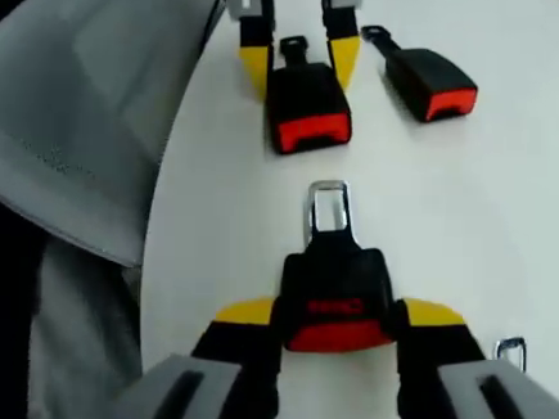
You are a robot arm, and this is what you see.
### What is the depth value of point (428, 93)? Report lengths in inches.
5.7

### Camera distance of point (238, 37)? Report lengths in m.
0.273

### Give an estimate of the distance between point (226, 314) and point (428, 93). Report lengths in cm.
17.0

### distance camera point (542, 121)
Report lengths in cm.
14.8

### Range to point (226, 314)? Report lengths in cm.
9.6

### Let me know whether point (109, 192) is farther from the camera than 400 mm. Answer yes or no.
no

